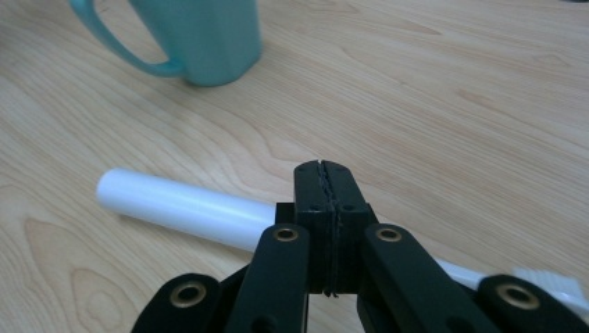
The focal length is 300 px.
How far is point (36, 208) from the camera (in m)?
0.189
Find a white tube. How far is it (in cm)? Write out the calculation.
Position in the image: (228, 218)
Endpoints: (179, 228), (190, 184)
Apparent span = sqrt((190 - 179)**2 + (228 - 184)**2) = 45 px
Real span ~ 2.4 cm
Depth = focal length * real span / apparent span = 300 * 2.4 / 45 = 16.0 cm
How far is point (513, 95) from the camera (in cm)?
19.1
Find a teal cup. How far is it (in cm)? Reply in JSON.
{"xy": [204, 31], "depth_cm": 19.2}
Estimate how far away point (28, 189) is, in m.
0.198
